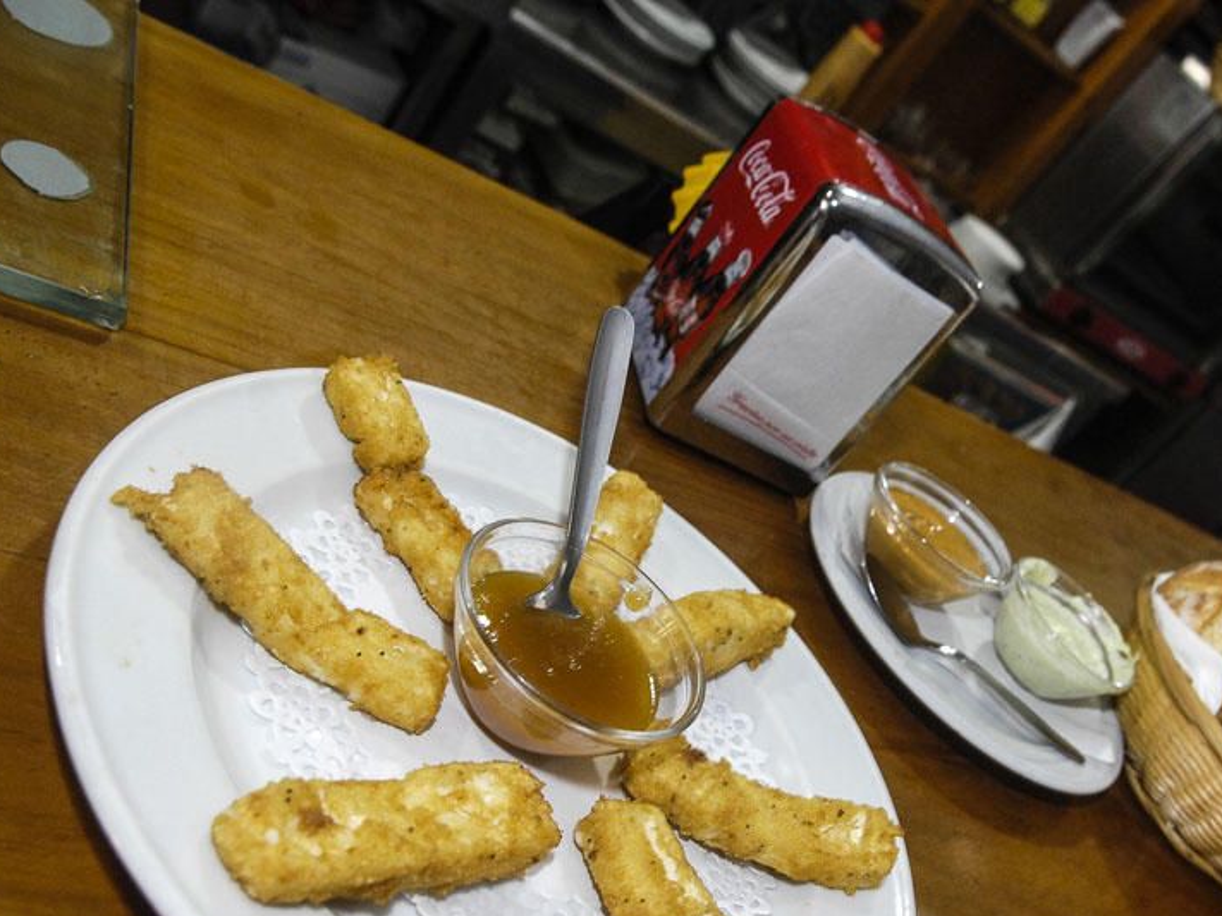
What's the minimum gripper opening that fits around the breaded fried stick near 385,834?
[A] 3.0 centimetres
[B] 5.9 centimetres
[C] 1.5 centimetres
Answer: [A] 3.0 centimetres
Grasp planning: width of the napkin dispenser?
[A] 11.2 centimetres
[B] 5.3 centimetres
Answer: [A] 11.2 centimetres
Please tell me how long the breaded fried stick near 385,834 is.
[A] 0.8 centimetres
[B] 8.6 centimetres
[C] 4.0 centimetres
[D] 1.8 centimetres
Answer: [B] 8.6 centimetres
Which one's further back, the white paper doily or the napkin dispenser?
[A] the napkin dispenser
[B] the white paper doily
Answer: [A] the napkin dispenser
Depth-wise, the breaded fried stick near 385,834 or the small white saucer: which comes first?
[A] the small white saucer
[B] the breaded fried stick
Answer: [B] the breaded fried stick
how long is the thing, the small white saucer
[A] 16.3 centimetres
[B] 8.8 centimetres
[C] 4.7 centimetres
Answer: [A] 16.3 centimetres
